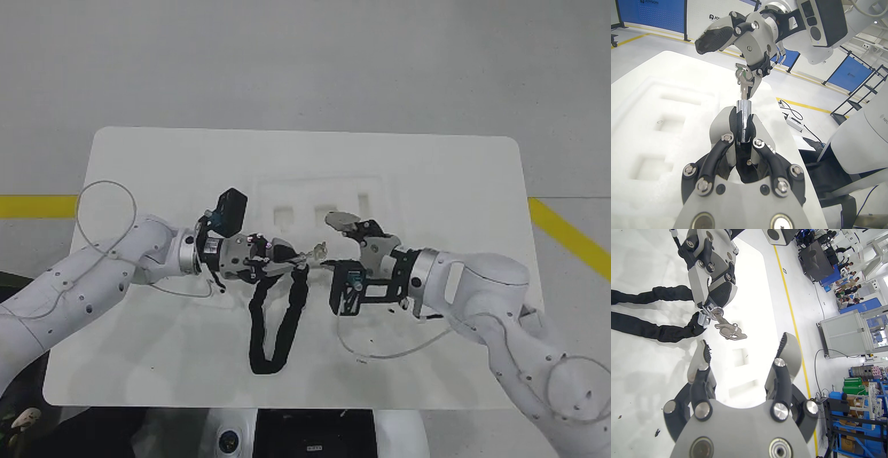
### distance camera the surface at 807,245
A) 7.28 meters B) 2.05 meters C) 3.86 meters
C

### Depth estimate for the lock at 715,313, please.
A) 0.07 meters B) 0.12 meters
B

### Let me know whether the surface at 846,402 is farther from the camera than 0.8 meters.
A) No B) Yes
B

### How far does the camera sit from the key at 729,329?
A) 0.11 meters B) 0.18 meters
A

